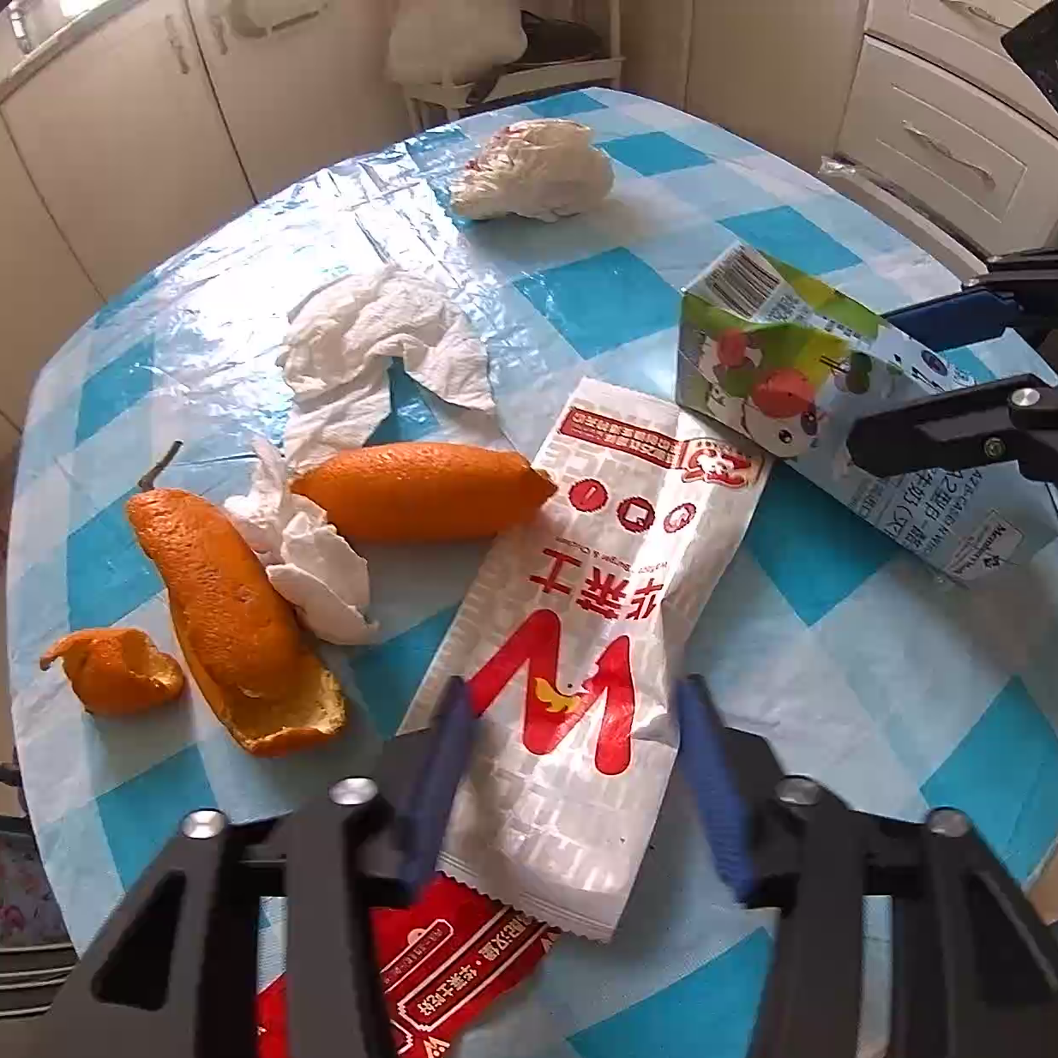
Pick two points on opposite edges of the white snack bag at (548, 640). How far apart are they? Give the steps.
Real size ~ 5.7 cm
Edge pixels: (460, 608), (670, 684)
Apparent size = sqrt((670 - 460)**2 + (684 - 608)**2) = 223 px
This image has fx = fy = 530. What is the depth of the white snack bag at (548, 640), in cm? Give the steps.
Distance from the camera = focal length * real size / apparent size = 530 * 5.7 / 223 = 13.5 cm
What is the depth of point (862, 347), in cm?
11.8
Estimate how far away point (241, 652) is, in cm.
10.7
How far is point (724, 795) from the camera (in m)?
0.079
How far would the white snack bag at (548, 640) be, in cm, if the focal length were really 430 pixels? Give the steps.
Distance from the camera = focal length * real size / apparent size = 430 * 5.7 / 223 = 11.0 cm
